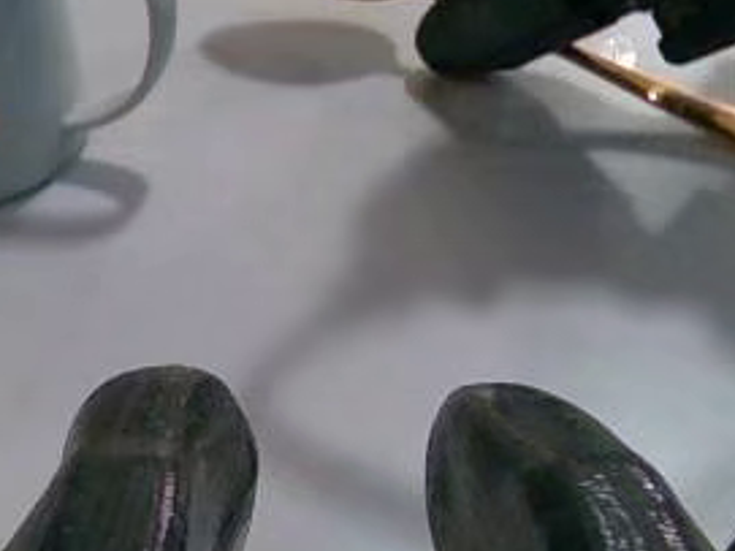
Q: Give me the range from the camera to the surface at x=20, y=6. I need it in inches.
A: 10.1 inches
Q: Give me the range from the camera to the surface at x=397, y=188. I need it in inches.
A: 10.9 inches
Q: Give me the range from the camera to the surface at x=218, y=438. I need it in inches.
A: 3.4 inches
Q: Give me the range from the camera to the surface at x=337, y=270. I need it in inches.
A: 10.0 inches
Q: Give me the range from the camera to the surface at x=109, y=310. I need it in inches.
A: 9.7 inches
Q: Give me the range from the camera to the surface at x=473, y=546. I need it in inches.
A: 3.6 inches
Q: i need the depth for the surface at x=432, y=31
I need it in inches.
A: 12.1 inches
